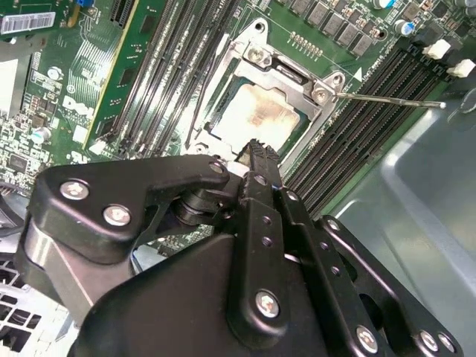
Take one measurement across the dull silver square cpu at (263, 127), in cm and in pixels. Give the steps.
Actual size ≈ 4.4 cm
Opposite edges: (229, 104), (285, 141)
Apparent size = √((285 - 229)² + (141 - 104)²) = 67 px
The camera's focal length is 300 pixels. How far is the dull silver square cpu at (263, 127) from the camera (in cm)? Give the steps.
Distance from the camera = focal length × actual size / apparent size = 300 × 4.4 / 67 = 19.7 cm
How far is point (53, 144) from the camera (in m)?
0.201
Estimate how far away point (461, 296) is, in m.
0.127
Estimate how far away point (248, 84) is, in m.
0.173
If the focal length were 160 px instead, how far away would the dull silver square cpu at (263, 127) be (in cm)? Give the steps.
Distance from the camera = focal length × actual size / apparent size = 160 × 4.4 / 67 = 10.5 cm
